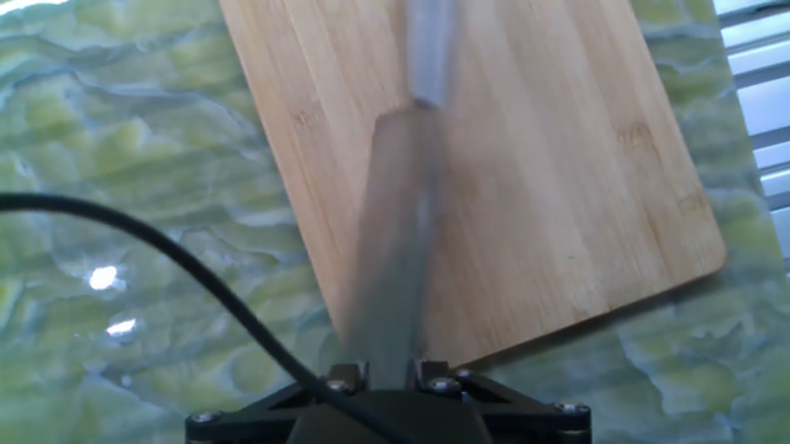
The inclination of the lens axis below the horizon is 87 degrees.
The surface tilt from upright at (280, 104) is 89 degrees.
